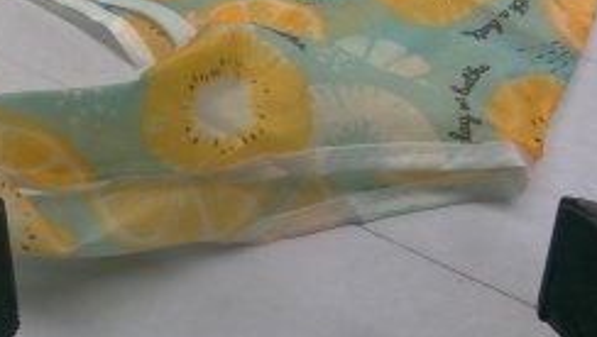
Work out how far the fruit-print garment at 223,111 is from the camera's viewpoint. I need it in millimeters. 130 millimeters
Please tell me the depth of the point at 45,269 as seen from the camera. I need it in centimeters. 15 centimeters
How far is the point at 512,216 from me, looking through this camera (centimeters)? 16 centimeters
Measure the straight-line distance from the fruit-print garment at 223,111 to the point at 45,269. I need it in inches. 3 inches
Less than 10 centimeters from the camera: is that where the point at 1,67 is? Nope
